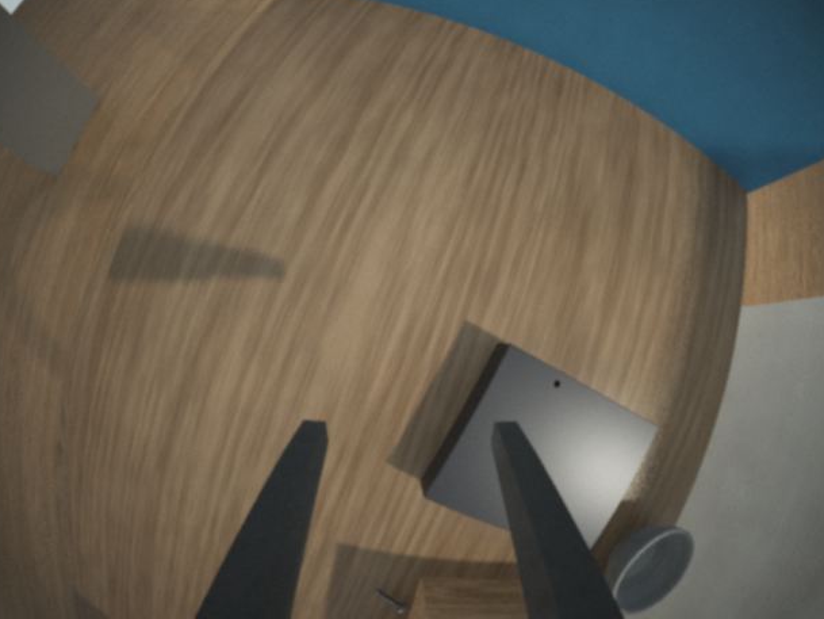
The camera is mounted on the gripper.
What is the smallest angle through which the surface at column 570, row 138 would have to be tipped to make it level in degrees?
0°.
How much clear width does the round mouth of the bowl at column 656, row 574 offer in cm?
8.2 cm.
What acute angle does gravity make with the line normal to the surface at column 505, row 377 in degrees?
0°.
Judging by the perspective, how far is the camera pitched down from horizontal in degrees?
85°.
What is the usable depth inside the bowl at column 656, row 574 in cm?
3.6 cm.
